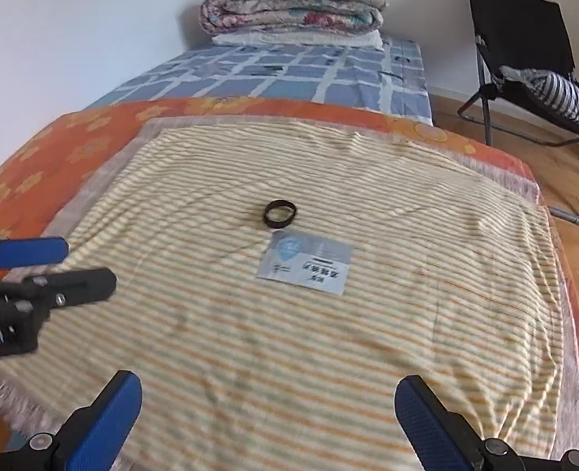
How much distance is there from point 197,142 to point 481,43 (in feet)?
4.191

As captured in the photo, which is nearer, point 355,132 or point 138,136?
point 355,132

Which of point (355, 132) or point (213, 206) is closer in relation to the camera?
point (213, 206)

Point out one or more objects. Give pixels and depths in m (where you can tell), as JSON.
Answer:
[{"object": "folded floral quilt", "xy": [292, 1], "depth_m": 1.061}, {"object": "black folding chair", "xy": [531, 62]}]

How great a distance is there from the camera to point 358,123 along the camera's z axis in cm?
54.4

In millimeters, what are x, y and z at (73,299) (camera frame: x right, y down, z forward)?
(-101, 27, 130)

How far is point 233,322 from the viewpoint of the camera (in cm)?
26.0

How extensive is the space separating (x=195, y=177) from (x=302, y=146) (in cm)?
15.4

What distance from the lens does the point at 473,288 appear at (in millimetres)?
283

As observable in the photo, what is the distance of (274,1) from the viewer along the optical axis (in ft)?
3.530

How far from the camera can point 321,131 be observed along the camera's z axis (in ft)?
1.562

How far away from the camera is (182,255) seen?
0.315m

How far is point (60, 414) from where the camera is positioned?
194 millimetres

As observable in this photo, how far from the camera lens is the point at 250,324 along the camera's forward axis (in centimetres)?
25.9

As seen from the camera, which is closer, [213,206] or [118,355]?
[118,355]

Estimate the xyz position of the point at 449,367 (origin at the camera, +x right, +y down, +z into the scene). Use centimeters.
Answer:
(13.1, 10.0, 22.8)

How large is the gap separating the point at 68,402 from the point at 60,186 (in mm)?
400

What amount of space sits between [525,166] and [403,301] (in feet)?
1.528
